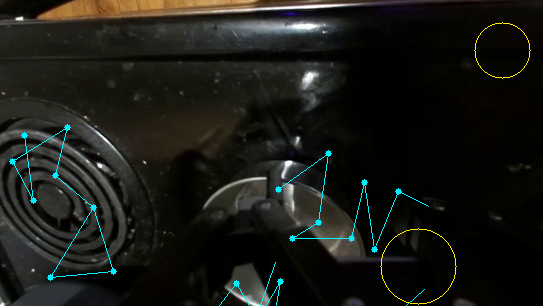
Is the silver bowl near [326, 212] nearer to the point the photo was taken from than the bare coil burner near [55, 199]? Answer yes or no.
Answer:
yes
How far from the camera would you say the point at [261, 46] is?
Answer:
around 191 mm
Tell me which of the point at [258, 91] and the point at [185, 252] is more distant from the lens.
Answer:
the point at [258, 91]
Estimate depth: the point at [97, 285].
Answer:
around 309 mm
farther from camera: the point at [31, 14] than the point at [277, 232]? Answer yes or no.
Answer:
yes
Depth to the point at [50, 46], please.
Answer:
around 226 mm
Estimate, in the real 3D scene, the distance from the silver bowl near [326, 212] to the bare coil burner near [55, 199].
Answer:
around 253 mm
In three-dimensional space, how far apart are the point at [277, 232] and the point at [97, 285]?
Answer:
around 293 mm
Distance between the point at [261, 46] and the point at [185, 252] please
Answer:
around 133 mm
